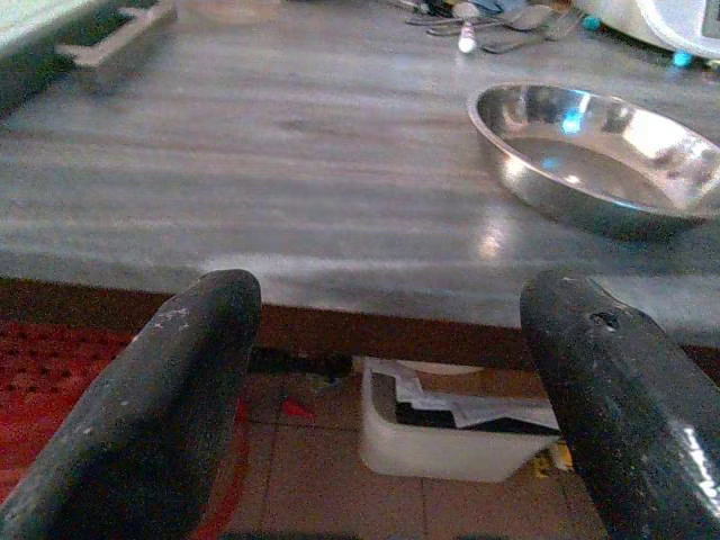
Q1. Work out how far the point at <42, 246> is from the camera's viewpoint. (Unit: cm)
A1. 16.1 cm

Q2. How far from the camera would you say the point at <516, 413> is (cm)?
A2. 67.0 cm

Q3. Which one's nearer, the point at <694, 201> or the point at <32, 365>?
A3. the point at <694, 201>

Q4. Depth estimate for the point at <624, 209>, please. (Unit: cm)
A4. 19.2 cm

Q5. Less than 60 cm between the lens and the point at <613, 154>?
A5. yes

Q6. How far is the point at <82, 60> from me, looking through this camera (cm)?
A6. 24.2 cm

